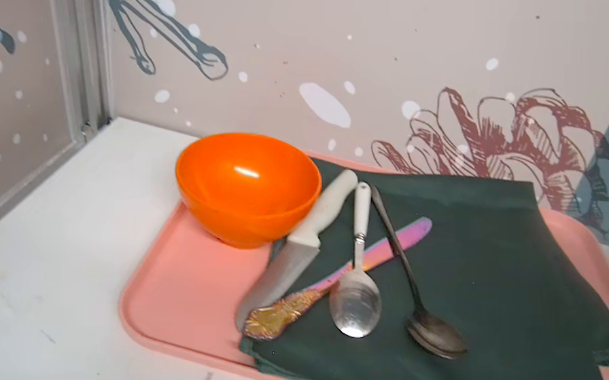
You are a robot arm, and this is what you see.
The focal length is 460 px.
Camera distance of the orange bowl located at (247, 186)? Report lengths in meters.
0.381 meters
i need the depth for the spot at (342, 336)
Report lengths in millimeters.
309 millimeters
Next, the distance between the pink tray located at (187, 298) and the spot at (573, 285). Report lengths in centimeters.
31.2 centimeters
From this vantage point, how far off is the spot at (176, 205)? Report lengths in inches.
15.8 inches
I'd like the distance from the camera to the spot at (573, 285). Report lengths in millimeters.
386 millimeters
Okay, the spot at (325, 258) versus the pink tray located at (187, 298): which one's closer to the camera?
the pink tray located at (187, 298)
